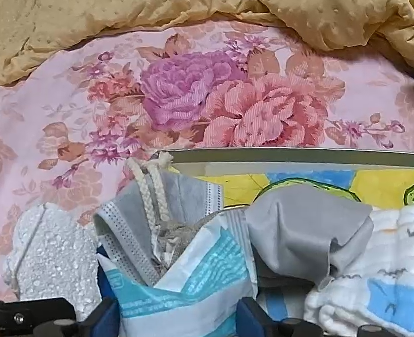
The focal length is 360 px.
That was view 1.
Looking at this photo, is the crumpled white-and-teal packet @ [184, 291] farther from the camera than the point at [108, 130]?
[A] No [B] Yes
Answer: A
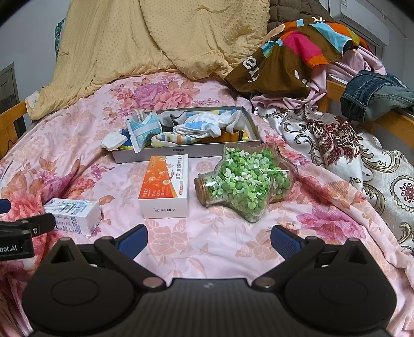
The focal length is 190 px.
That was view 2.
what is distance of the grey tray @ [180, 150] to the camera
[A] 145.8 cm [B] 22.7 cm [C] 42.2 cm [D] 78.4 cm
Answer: C
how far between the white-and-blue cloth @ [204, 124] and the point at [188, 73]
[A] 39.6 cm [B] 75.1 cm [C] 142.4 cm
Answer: A
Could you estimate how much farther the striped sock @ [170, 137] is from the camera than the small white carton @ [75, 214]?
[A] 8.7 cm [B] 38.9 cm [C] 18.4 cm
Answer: C
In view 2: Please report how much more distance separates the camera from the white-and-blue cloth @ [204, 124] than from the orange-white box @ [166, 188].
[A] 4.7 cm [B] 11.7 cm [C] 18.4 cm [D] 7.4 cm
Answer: B
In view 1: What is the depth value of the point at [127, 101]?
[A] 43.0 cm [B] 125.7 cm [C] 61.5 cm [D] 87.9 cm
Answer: A
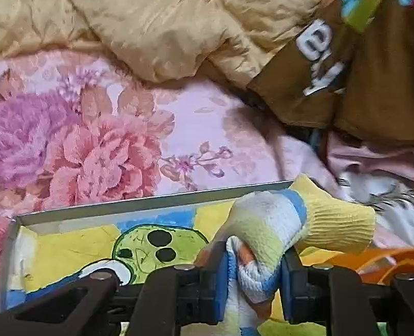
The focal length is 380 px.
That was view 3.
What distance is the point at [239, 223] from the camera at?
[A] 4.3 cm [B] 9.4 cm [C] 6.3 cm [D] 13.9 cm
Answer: D
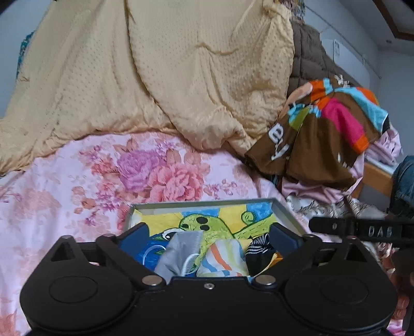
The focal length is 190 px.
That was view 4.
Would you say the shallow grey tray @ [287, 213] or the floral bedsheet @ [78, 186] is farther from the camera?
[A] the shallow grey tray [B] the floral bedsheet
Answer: A
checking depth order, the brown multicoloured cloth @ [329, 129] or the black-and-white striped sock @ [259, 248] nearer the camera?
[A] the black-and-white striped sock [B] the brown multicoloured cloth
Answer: A
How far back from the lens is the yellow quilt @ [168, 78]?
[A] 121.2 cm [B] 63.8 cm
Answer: B
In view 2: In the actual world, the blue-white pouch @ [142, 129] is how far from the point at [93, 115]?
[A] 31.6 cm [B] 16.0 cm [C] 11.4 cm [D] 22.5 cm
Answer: A
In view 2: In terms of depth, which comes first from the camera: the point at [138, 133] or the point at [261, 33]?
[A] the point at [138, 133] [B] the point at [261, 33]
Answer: A
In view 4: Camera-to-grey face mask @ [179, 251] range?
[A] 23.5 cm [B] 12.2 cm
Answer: A
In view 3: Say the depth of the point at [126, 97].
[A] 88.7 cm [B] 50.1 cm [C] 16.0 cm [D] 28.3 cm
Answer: B
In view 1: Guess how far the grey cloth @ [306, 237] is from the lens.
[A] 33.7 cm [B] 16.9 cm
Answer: B
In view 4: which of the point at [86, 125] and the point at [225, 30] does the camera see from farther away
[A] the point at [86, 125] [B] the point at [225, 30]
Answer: B
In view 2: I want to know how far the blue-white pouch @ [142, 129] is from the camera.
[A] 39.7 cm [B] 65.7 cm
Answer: A
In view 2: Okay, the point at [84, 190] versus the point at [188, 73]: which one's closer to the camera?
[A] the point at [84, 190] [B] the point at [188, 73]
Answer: A
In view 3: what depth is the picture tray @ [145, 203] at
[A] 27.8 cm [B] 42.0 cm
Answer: B
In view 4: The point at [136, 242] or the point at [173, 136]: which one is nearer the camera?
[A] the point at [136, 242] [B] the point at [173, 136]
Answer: A
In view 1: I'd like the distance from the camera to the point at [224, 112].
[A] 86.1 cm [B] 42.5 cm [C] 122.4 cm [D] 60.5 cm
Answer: B
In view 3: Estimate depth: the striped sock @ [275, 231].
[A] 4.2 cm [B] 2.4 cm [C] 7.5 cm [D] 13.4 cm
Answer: D
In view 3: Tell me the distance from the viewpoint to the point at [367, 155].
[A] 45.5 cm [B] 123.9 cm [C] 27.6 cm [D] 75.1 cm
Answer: A
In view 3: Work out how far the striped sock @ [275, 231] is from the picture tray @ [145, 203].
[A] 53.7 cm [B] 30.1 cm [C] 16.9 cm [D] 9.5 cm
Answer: B
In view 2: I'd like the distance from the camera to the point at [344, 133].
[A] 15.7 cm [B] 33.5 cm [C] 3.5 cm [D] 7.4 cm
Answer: B
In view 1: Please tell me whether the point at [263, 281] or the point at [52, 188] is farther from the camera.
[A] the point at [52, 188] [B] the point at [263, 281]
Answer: A
